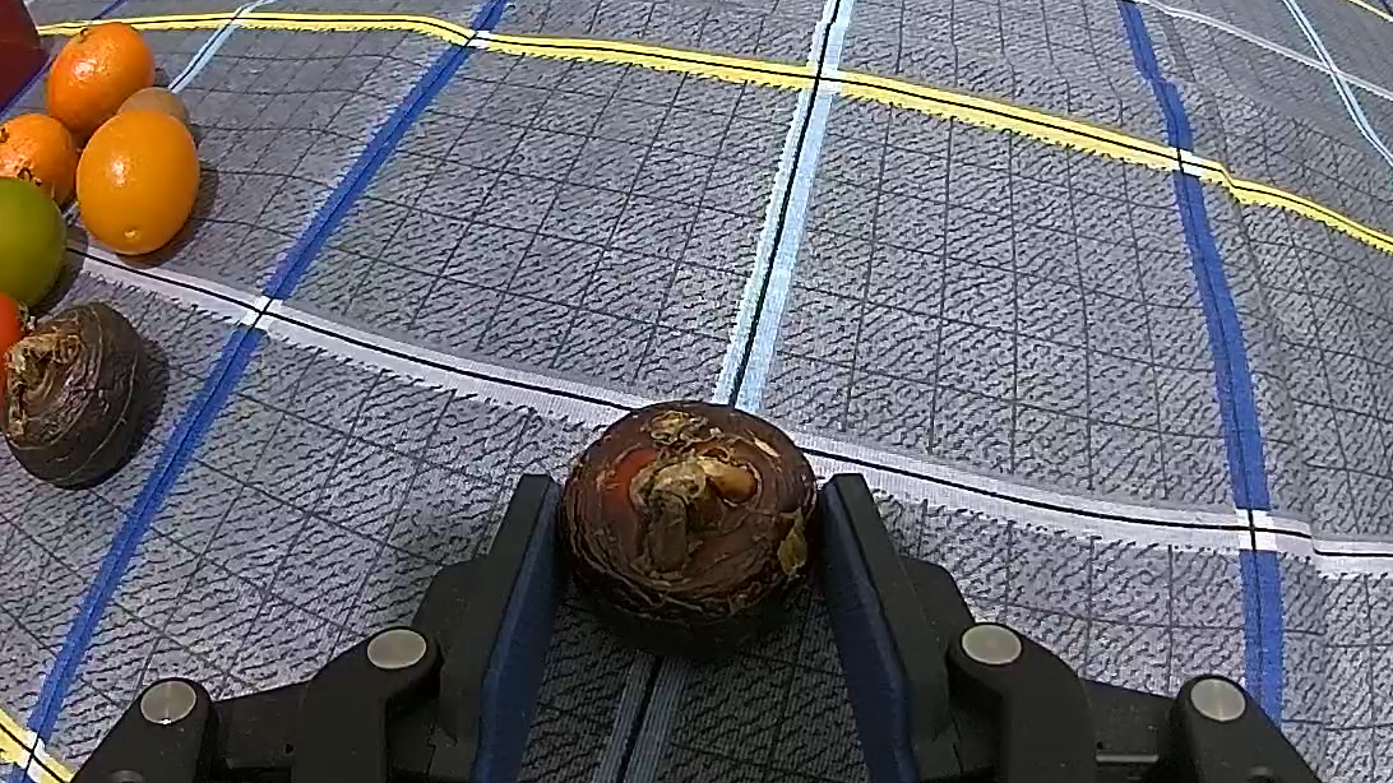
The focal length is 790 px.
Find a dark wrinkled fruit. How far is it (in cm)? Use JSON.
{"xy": [690, 505], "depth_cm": 10.4}
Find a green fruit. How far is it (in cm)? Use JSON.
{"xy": [17, 253], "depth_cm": 14.2}
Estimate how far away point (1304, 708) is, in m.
0.094
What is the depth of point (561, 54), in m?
0.214
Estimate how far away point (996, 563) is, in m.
0.120
